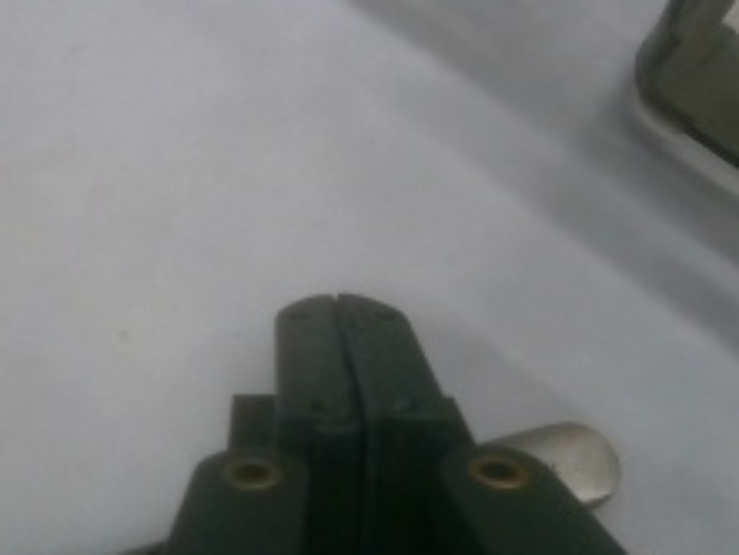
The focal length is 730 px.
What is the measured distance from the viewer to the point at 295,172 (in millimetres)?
127

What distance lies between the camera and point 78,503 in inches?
4.11

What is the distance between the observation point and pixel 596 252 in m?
0.124

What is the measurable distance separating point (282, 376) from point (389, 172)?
5.7 centimetres

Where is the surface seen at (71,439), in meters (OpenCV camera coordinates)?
(-0.047, 0.025, 0.108)

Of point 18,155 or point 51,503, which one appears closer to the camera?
point 51,503

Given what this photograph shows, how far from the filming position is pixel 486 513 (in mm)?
65

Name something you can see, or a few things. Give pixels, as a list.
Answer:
- rounded handle (570, 459)

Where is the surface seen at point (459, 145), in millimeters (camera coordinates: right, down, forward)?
(15, -23, 131)

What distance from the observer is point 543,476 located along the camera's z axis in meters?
0.071

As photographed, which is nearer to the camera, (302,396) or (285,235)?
(302,396)

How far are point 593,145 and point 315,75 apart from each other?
0.050m

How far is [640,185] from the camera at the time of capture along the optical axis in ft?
0.423

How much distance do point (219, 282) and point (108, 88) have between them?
0.149ft

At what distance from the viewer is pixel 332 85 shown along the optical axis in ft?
0.441

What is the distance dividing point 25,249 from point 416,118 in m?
0.072

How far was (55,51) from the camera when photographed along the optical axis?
13.5 centimetres

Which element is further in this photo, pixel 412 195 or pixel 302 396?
pixel 412 195
